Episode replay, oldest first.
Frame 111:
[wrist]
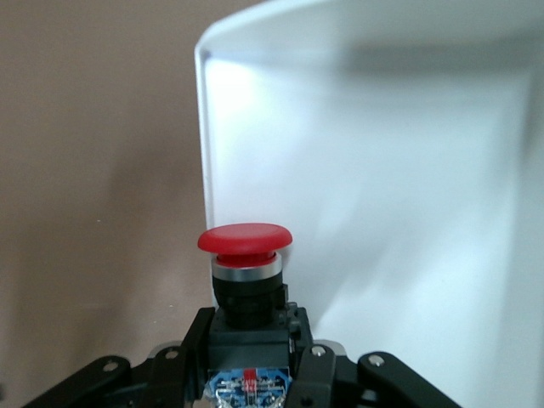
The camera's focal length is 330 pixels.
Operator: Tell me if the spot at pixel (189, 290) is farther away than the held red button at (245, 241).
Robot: yes
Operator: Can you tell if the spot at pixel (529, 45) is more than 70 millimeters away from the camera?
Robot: yes
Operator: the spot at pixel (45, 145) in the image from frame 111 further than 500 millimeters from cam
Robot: no
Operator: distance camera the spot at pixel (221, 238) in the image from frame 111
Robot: 139 millimeters
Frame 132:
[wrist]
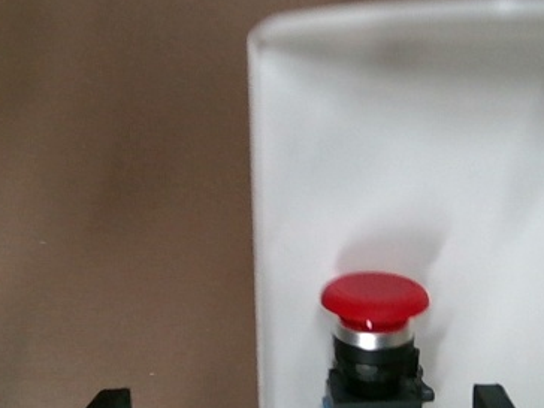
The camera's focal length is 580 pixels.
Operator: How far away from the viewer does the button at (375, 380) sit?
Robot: 225 millimeters
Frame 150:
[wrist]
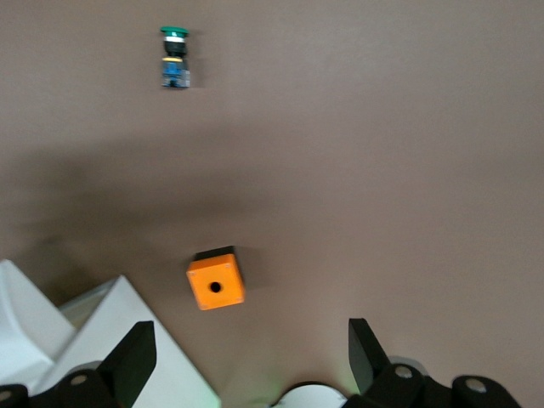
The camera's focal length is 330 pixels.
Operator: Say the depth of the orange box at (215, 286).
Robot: 553 millimeters
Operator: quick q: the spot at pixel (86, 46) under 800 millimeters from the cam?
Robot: yes
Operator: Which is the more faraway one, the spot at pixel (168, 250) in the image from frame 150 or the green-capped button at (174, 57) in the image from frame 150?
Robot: the spot at pixel (168, 250) in the image from frame 150
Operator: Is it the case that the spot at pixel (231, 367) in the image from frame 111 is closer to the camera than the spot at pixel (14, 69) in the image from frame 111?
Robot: yes
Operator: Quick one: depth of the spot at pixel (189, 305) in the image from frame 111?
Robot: 332 millimeters
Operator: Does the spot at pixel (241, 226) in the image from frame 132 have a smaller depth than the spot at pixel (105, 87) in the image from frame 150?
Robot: yes
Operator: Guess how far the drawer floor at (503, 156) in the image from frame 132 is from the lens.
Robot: 220 millimeters
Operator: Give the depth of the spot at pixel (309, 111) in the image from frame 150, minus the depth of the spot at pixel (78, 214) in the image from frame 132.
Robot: 133 millimeters
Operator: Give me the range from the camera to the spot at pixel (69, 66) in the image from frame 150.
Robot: 483 millimeters
